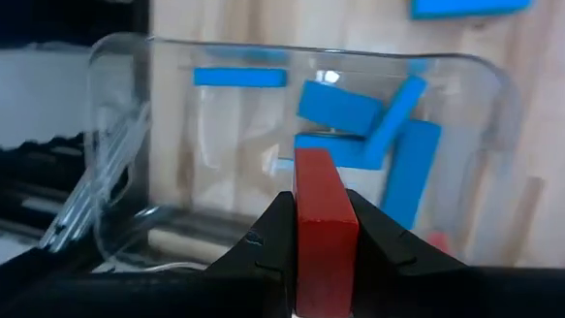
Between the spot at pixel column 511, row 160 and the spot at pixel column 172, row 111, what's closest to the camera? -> The spot at pixel column 511, row 160 is in front.
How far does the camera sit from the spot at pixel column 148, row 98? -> Around 32.0 centimeters.
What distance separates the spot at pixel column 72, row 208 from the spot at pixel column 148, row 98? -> Somewhere around 12.3 centimeters.
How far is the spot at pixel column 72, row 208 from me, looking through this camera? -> Roughly 26.3 centimeters from the viewpoint.
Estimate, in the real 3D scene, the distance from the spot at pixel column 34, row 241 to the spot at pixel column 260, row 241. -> Best guess: 44.0 centimeters.
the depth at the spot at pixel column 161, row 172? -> 33.6 centimeters, roughly.
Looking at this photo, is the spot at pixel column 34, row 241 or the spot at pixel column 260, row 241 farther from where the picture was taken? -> Farther: the spot at pixel column 34, row 241
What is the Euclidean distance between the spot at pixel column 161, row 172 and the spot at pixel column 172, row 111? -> Best guess: 6.7 centimeters.
